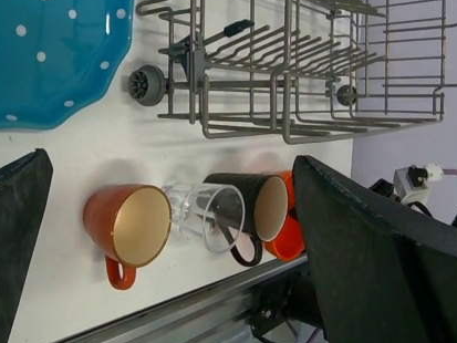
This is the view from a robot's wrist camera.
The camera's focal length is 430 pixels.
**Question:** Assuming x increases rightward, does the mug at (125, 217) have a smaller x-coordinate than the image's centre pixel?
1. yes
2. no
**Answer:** 1

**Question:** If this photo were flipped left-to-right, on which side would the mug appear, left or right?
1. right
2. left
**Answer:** 1

